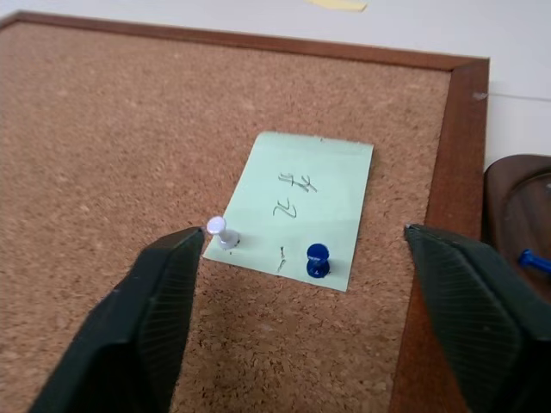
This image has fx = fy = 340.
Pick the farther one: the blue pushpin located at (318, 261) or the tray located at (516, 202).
The tray

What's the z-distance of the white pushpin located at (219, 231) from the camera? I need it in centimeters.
~11.3 cm

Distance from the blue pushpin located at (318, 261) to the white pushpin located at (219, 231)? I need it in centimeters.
~3.4 cm

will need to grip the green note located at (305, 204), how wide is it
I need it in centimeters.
~5.1 cm

